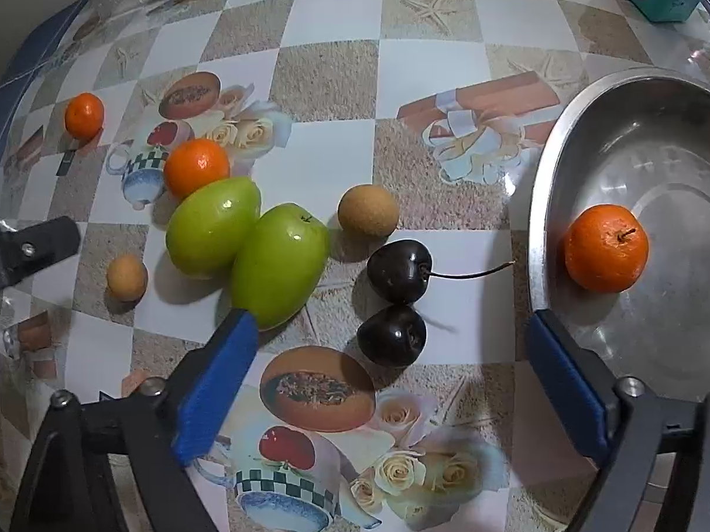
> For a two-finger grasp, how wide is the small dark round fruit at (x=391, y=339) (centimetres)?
About 2.6 centimetres across.
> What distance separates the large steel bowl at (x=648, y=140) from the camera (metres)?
0.170 metres, roughly.
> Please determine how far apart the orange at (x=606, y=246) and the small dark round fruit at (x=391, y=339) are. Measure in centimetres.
Approximately 9.3 centimetres.
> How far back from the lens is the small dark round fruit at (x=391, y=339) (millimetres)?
It's about 131 millimetres away.
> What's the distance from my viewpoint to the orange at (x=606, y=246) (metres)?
The orange at (x=606, y=246) sits about 0.125 metres away.
